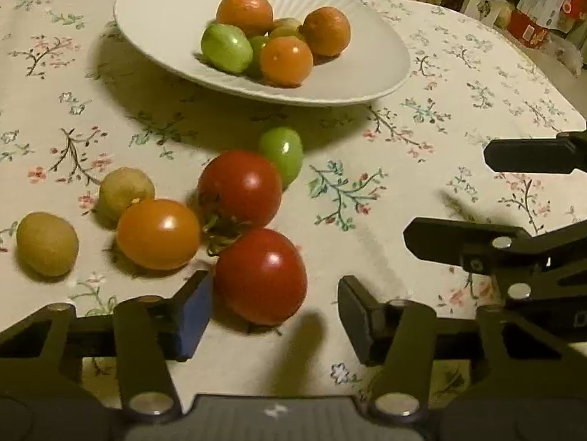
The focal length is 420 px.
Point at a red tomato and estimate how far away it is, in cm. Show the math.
Position in the image: (261, 274)
Edge pixels: (233, 244), (293, 314)
Apparent span = √((293 - 233)² + (314 - 244)²) = 92 px
True span ≈ 3.7 cm
Distance from the camera = focal length · true span / apparent span = 420 · 3.7 / 92 = 16.9 cm
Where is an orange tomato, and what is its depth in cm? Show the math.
Position in the image: (158, 233)
Edge pixels: (116, 231), (200, 237)
Apparent span = √((200 - 116)² + (237 - 231)²) = 84 px
True span ≈ 3.5 cm
Distance from the camera = focal length · true span / apparent span = 420 · 3.5 / 84 = 17.5 cm
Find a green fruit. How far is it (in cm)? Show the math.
Position in the image: (280, 145)
Edge pixels: (270, 129), (298, 173)
Apparent span = √((298 - 270)² + (173 - 129)²) = 52 px
True span ≈ 2.7 cm
Distance from the camera = focal length · true span / apparent span = 420 · 2.7 / 52 = 21.8 cm
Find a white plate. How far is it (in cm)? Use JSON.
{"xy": [164, 10], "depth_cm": 27.8}
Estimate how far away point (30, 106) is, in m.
0.219
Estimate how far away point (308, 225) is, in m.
0.209
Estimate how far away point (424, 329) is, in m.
0.085
